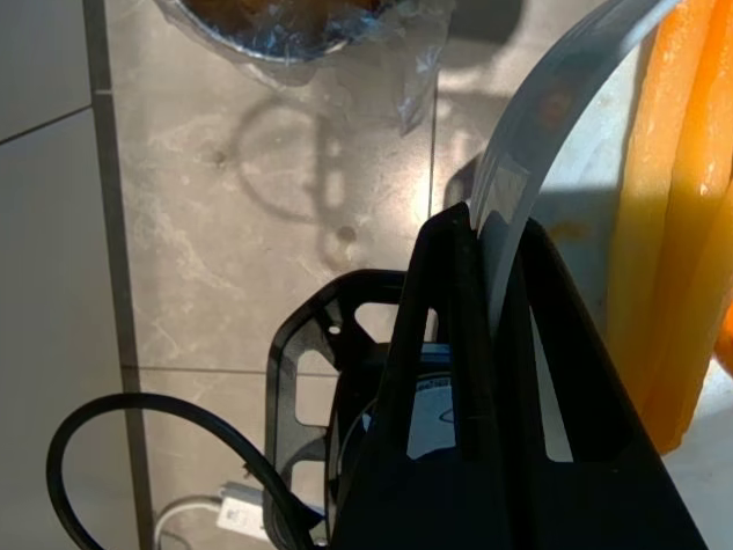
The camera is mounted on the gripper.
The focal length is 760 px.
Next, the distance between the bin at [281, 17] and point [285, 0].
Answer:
Approx. 3.2 centimetres
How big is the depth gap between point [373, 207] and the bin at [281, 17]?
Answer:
Approx. 33.2 centimetres
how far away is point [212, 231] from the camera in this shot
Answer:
Approx. 93.0 centimetres
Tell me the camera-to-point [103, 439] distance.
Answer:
Approx. 88.0 centimetres
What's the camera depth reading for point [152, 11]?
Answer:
Approx. 83.8 centimetres
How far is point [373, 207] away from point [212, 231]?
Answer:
Approx. 19.8 centimetres
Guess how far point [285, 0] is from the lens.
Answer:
Approx. 59.7 centimetres
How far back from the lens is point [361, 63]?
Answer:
Approx. 56.7 centimetres
